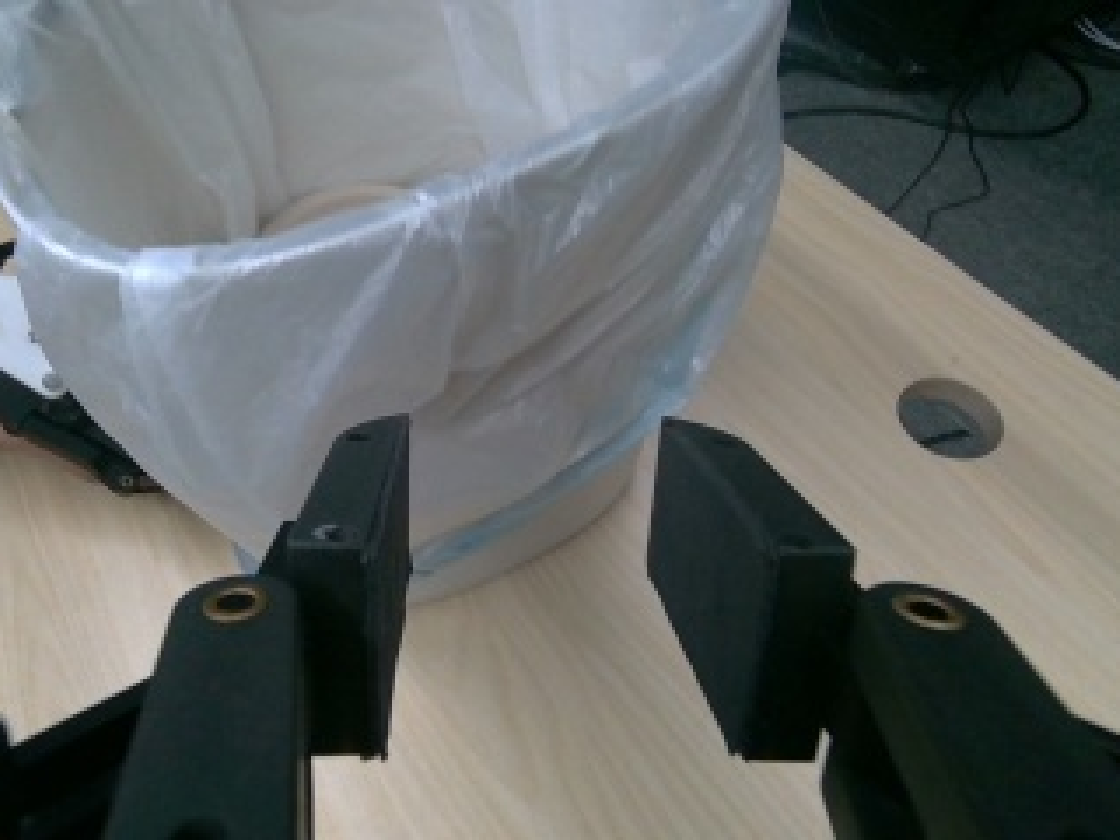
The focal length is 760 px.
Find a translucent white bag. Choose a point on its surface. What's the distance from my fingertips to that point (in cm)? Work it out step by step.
Where the fingertips would meet: at (517, 464), depth ≈ 11.2 cm
Translucent white bag: at (533, 145), depth ≈ 16.1 cm
Forward = object depth - fingertip depth = 16.1 - 11.2 = 4.9 cm
Right of the fingertips ≈ 0.7 cm
Down from the fingertips ≈ -6.5 cm
Distance = √(forward² + right² + down²) = √(4.9² + 0.7² + (-6.5)²) = 8.2 cm
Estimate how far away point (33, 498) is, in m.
0.413
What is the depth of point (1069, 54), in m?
1.548
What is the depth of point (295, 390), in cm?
16.9
